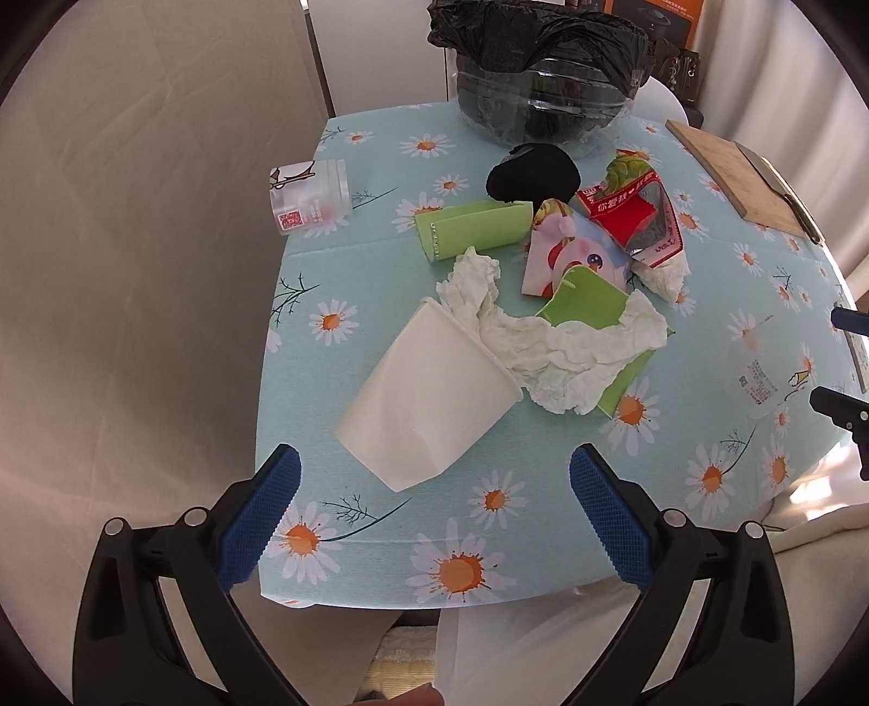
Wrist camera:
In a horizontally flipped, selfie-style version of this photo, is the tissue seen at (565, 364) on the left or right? left
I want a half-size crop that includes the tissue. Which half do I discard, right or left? left
